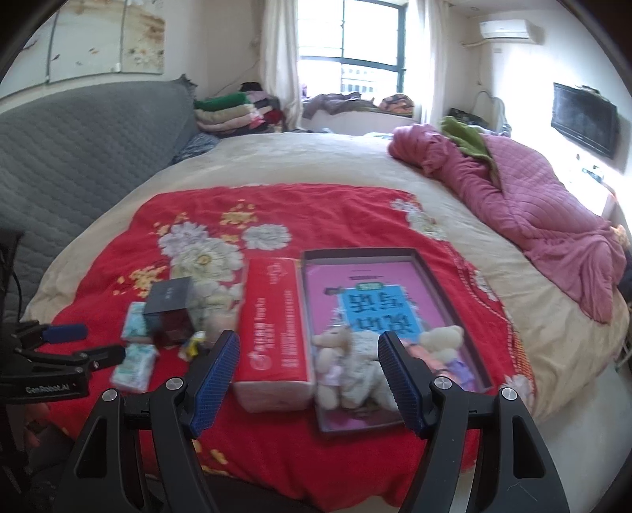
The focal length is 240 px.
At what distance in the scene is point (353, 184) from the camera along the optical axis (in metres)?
0.79

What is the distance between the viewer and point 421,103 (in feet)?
7.63

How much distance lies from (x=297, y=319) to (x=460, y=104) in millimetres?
3590

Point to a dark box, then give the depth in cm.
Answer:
[170, 308], 28.8 cm

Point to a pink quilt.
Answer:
(533, 197)

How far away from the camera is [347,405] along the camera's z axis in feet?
0.73

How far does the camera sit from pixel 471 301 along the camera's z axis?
37.8cm

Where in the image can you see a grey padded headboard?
(79, 150)

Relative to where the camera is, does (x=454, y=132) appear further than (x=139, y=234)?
Yes

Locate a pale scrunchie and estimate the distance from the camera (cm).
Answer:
(367, 375), 22.1 cm

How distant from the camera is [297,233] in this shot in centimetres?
53.9

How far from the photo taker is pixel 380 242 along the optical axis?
513mm

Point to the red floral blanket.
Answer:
[316,213]

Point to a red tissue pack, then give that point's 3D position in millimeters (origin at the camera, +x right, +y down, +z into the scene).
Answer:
(273, 328), at (-39, 59, 243)

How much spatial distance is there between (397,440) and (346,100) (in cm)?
312.8

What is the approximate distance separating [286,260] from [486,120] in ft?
12.16

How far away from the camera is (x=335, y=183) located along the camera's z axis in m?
0.79

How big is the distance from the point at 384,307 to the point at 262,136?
5.348 ft

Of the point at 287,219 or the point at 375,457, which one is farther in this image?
the point at 287,219

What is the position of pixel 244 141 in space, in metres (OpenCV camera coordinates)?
(-0.453, -0.877, 1.448)

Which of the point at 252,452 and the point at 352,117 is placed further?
the point at 352,117

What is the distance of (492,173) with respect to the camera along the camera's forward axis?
0.73 metres

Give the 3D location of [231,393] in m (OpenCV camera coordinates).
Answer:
(-0.097, 0.150, 0.258)
